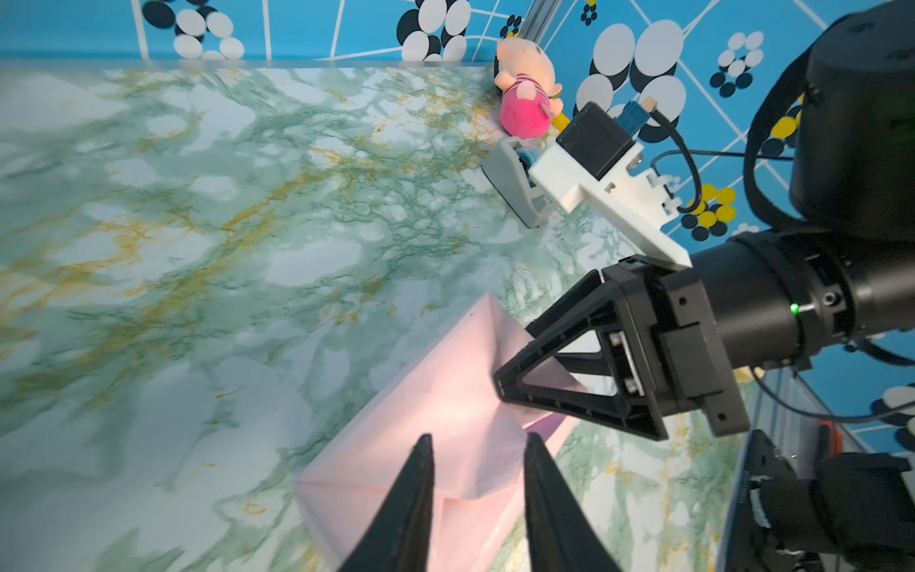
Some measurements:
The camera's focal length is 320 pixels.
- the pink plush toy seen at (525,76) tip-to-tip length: 158 millimetres
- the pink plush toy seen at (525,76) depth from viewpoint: 514 millimetres
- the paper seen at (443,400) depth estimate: 160 millimetres
